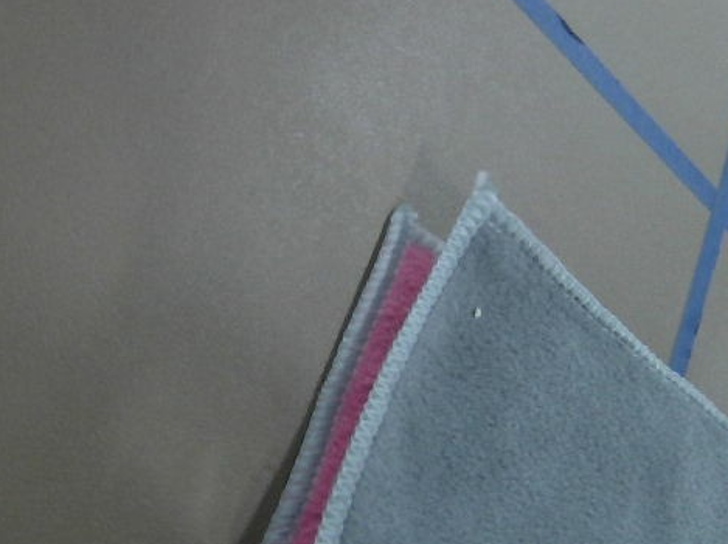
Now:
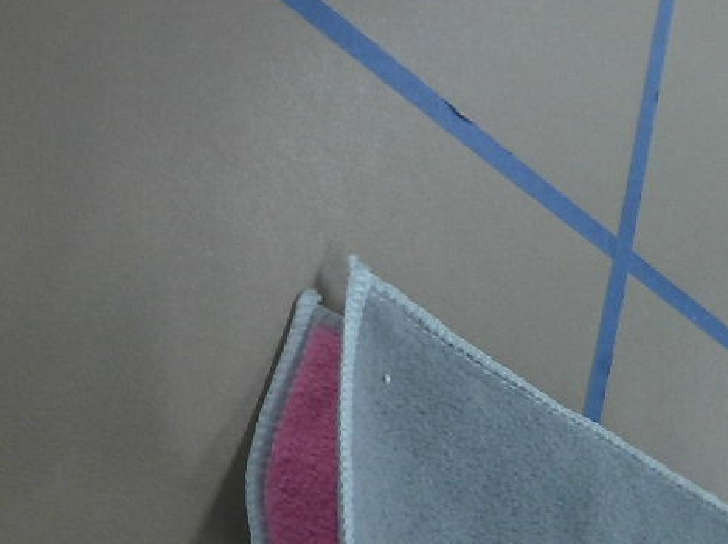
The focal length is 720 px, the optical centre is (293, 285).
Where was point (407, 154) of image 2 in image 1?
[514, 64]
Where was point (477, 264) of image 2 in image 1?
[575, 194]
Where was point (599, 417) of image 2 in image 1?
[687, 378]
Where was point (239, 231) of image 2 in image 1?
[336, 118]
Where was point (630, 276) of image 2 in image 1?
[727, 234]
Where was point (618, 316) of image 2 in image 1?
[712, 274]
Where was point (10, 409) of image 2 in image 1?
[82, 271]
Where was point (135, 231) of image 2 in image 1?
[228, 99]
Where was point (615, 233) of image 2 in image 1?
[716, 185]
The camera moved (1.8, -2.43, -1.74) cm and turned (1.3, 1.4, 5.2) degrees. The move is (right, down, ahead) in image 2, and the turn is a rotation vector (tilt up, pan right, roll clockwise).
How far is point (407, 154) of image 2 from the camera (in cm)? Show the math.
Same point in image 1: (514, 64)
Lens distortion: small
Without the rotation = (514, 64) rotated by (-1.3, -1.4, -5.2) degrees = (474, 65)
Parallax in y = 65 - 154 = -89 px
Pixels from centre = 65 - 285 = -220 px
Depth = (focal length * move down - pixels from centre * move ahead) / parallax = (720 * (-2.43) - (-220) * (-1.74)) / (-89) = (-1749.6 - 382.8) / (-89) = -2132.4 / (-89) = 24.0 cm
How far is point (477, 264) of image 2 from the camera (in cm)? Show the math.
Same point in image 1: (575, 194)
Lens distortion: small
Without the rotation = (575, 194) rotated by (-1.3, -1.4, -5.2) degrees = (546, 187)
Parallax in y = 187 - 264 = -77 px
Pixels from centre = 187 - 285 = -98 px
Depth = (focal length * move down - pixels from centre * move ahead) / parallax = (720 * (-2.43) - (-98) * (-1.74)) / (-77) = (-1749.6 - 170.52) / (-77) = -1920.12 / (-77) = 24.9 cm
